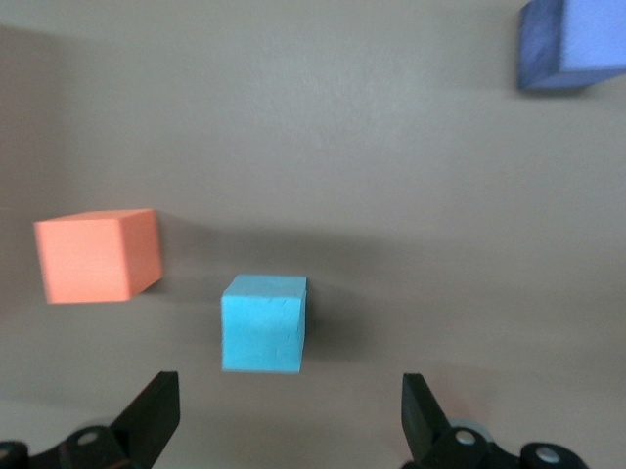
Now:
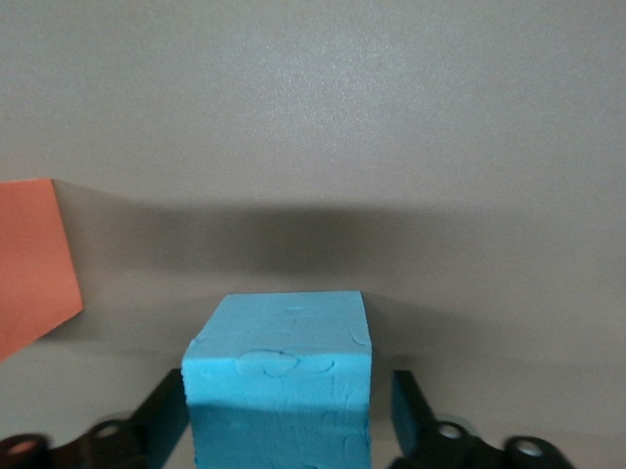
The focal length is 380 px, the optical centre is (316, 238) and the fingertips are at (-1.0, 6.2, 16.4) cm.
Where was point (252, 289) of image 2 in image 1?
[252, 272]
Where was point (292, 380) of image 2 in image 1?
[267, 308]
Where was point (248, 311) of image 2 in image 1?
[249, 281]
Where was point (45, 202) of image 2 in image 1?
[152, 222]
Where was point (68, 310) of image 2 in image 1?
[157, 276]
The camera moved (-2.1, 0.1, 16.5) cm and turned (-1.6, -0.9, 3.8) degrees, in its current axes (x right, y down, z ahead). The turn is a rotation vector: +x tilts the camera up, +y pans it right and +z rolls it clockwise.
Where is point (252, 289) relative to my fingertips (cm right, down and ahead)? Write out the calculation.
Match in image 1: (252, 272)
Lens distortion: small
Corrected for the turn = (252, 272) rotated by (1.6, 0.9, -3.8) degrees = (260, 265)
Disparity in y = 265 - 289 = -24 px
Pixels from centre = 265 - 238 = 27 px
Depth = (focal length * move down - pixels from centre * move ahead) / disparity = (380 * 0.1 - 27 * 16.5) / (-24) = (38 - 445.5) / (-24) = -407.5 / (-24) = 17.0 cm
Right of the camera = (x - centre x) * depth / focal length = (252 - 316) * 17.0 / 380 = -2.9 cm
Down from the camera = (y - centre y) * depth / focal length = (289 - 238) * 17.0 / 380 = 2.3 cm
Offset = (right, down, depth) - fingertips = (-2.9, 2.3, 17.0) - (-1.0, 6.2, 16.4) = (-1.9, -3.9, 0.6) cm
If I closed now, would that point be between the fingertips? no
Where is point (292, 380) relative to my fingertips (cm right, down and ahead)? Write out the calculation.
Match in image 1: (267, 308)
Lens distortion: small
Corrected for the turn = (267, 308) rotated by (1.6, 0.9, -3.8) degrees = (278, 300)
Disparity in y = 300 - 380 = -80 px
Pixels from centre = 300 - 238 = 62 px
Depth = (focal length * move down - pixels from centre * move ahead) / disparity = (380 * 0.1 - 62 * 16.5) / (-80) = (38 - 1023) / (-80) = -985 / (-80) = 12.3 cm
Right of the camera = (x - centre x) * depth / focal length = (292 - 316) * 12.3 / 380 = -0.8 cm
Down from the camera = (y - centre y) * depth / focal length = (380 - 238) * 12.3 / 380 = 4.6 cm
Offset = (right, down, depth) - fingertips = (-0.8, 4.6, 12.3) - (-1.0, 6.2, 16.4) = (0.2, -1.6, -4.1) cm
If I closed now, would that point be between the fingertips? no
